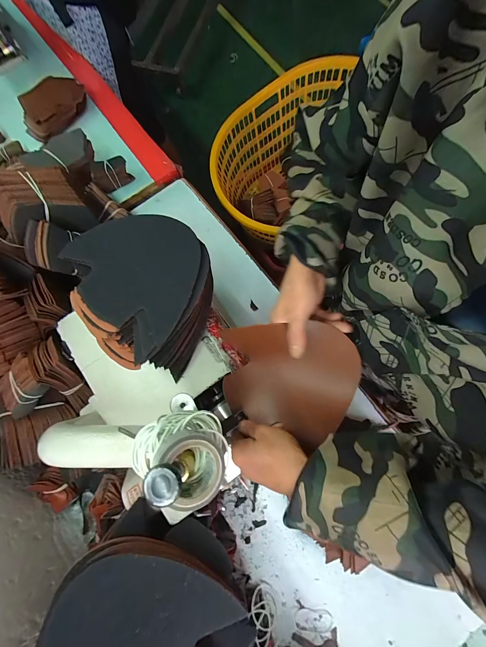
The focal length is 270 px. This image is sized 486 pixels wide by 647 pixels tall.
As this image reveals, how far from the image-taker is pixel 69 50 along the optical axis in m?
0.695

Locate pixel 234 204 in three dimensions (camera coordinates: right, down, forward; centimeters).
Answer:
(-3.0, -44.6, 102.1)

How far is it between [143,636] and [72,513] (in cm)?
24.5

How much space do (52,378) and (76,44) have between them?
0.824m

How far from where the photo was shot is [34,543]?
15.25 inches

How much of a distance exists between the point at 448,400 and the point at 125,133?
2.683 ft

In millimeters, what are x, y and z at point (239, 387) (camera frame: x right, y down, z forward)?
(-5, 90, 381)

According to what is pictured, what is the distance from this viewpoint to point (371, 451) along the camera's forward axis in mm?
287

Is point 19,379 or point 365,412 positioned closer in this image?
point 19,379

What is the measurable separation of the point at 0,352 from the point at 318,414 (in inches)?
18.35

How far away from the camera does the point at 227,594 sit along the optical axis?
308 mm

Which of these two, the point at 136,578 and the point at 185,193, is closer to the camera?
the point at 136,578

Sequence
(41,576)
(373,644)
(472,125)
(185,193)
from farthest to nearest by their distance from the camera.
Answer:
(185,193)
(373,644)
(41,576)
(472,125)

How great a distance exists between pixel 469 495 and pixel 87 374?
1.536 ft

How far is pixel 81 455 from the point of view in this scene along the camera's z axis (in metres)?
0.276

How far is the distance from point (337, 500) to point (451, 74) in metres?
0.353

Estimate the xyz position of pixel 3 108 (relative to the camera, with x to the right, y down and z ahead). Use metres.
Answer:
(-0.593, -0.533, 0.675)

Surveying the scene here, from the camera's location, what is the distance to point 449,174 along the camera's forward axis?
19.6cm

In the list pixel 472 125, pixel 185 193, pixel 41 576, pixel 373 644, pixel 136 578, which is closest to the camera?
pixel 472 125

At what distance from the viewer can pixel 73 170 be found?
1.812 ft

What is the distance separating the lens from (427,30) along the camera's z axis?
0.581ft

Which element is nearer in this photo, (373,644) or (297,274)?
(297,274)

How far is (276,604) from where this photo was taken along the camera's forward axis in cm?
45.2
